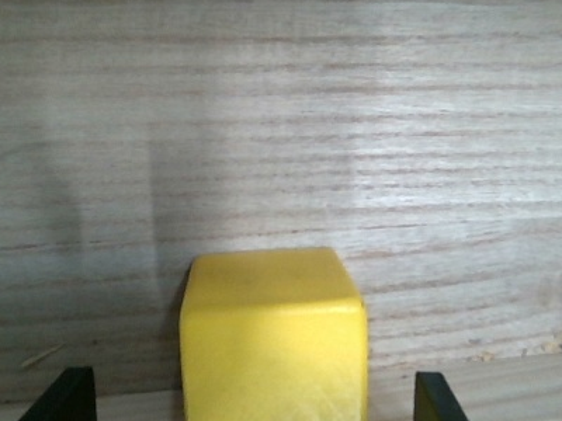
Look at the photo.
Prompt: What's the distance from my viewpoint to the spot at (385,302)?
Response: 19.6 cm

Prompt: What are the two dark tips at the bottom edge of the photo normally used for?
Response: Gripping and holding objects

Prompt: depth of the spot at (246,17) relative to the spot at (212,376), how much more
Response: 2.5 cm

Prompt: Say the depth of the yellow block located at (273,355).
Response: 14.6 cm

Prompt: camera to the spot at (232,270) distance pls
Response: 17.1 cm

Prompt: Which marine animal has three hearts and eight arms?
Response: An octopus has three hearts and eight arms.

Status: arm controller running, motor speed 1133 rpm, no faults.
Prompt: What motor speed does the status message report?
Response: 1133 rpm

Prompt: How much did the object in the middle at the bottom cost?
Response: Can't tell from the photo

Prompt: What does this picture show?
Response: A yellow block sits on a pale wood-grained surface, with two dark gripper tips at the bottom edge on either side of it.

